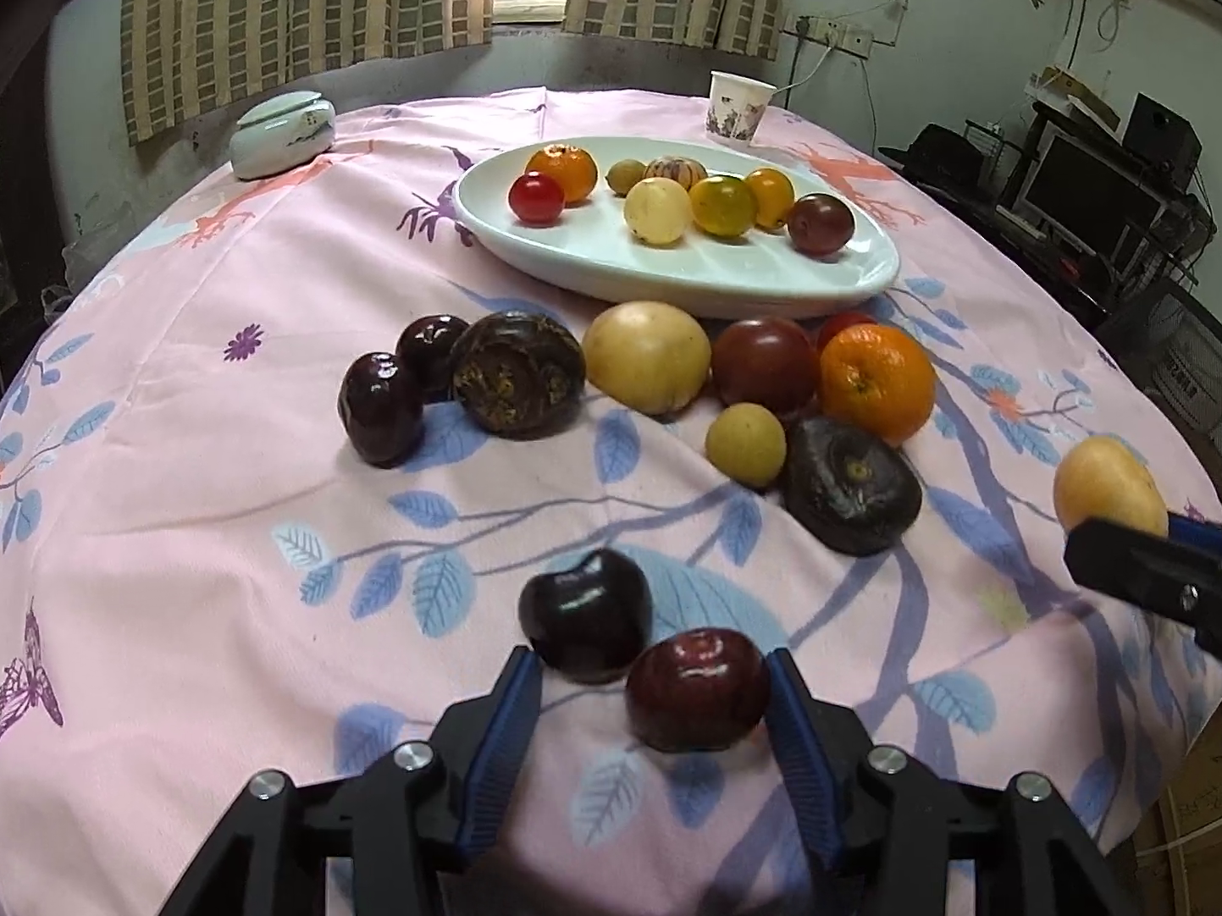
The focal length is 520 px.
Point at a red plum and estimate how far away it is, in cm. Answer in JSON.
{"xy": [698, 689], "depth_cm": 10.0}
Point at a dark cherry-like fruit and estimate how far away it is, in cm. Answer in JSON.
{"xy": [586, 615], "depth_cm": 11.3}
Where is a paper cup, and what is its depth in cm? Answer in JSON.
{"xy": [738, 107], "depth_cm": 41.2}
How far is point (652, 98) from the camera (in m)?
0.56
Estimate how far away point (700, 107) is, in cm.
55.2
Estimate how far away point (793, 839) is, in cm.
8.0
